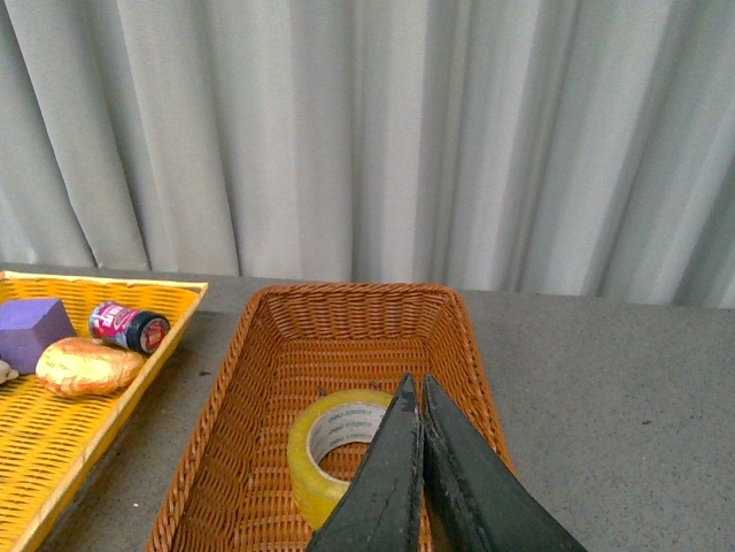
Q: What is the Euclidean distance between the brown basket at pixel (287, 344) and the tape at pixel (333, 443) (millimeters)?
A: 172 millimeters
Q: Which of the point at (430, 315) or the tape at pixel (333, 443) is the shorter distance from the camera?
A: the tape at pixel (333, 443)
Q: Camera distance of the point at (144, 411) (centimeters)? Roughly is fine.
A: 46 centimeters
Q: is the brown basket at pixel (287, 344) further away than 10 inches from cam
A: yes
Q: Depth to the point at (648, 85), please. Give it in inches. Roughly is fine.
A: 20 inches
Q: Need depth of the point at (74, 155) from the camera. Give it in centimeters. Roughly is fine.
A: 59 centimeters
